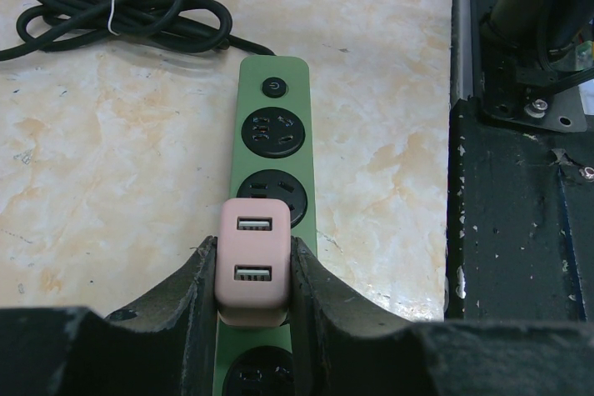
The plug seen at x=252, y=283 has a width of 2.5 centimetres.
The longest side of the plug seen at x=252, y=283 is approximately 4.6 centimetres.
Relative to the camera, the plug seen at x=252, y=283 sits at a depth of 11.7 centimetres.
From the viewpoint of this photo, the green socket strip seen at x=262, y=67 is 23.4 centimetres away.
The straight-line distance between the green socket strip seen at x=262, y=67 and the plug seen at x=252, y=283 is 16.4 centimetres.
